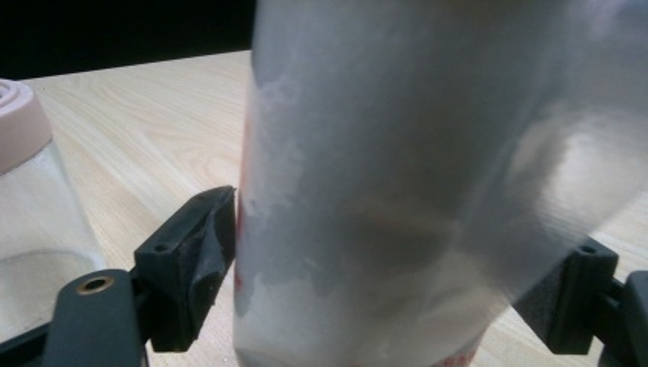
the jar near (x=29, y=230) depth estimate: 115 mm.
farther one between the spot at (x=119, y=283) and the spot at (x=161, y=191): The spot at (x=161, y=191).
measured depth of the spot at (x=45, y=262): 122 mm.
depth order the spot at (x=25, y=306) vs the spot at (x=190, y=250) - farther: The spot at (x=25, y=306).
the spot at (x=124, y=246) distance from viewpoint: 185 mm.
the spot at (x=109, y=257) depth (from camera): 178 mm.
